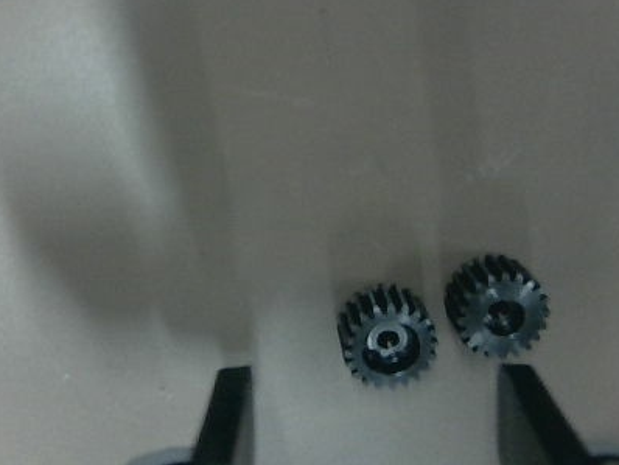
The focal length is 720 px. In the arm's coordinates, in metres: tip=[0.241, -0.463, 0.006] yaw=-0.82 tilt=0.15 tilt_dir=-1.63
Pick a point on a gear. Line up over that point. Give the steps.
Gear: pixel (384, 325)
Going straight down, the gripper lands at: (370, 392)
Gap right in the image ≈ 0.003 m
Gap up in the image ≈ 0.016 m
Image right, in the arm's axes = (cos(yaw), sin(yaw)) = (cos(-0.82), sin(-0.82)) = (0.682, -0.731)
Image up, in the arm's axes = (-sin(yaw), cos(yaw)) = (0.731, 0.682)
Move = gap right * image right + gap up * image up = 0.003 * (0.682, -0.731) + 0.016 * (0.731, 0.682) = (0.014, 0.009) m
Goal = tip + move = (0.241, -0.463) + (0.014, 0.009) = (0.255, -0.454) m
Distance to move = sqrt(0.014^2 + 0.009^2) = 0.017 m
Already lined up (within 0.02 m)? 0.017 < 0.02, so yes
